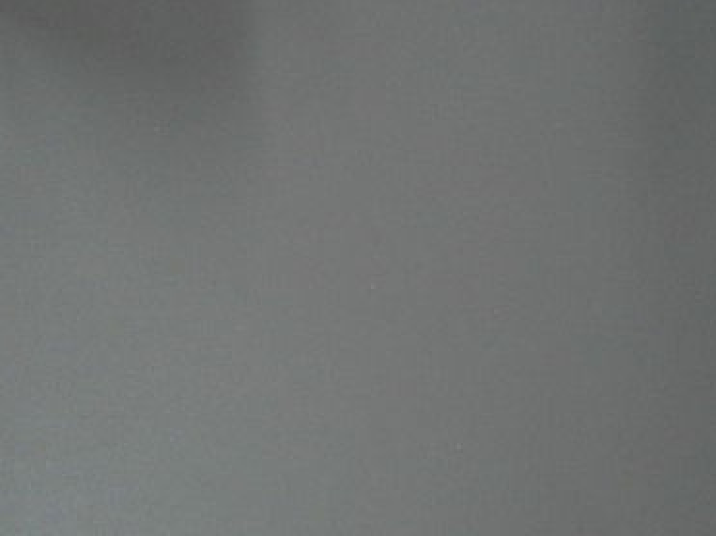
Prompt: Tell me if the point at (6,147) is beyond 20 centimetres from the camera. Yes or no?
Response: Yes.

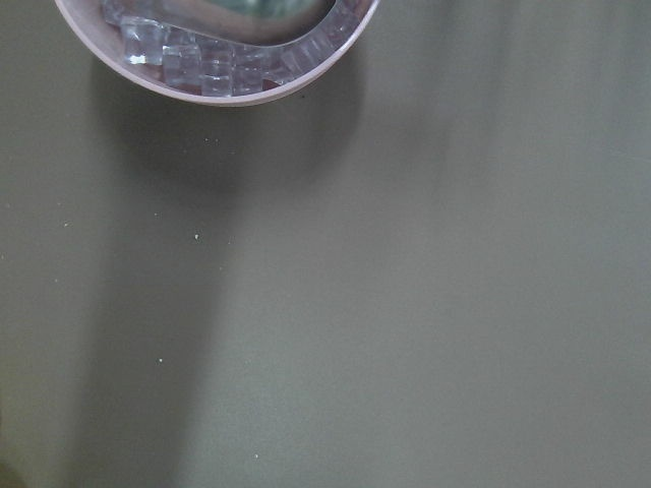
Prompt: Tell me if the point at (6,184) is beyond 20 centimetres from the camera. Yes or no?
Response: Yes.

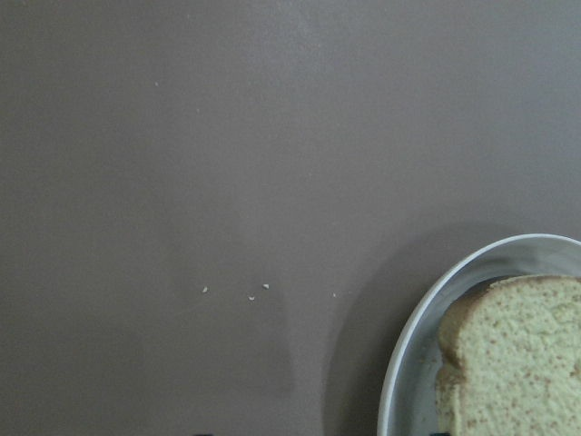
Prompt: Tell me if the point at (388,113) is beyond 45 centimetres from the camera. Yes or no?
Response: No.

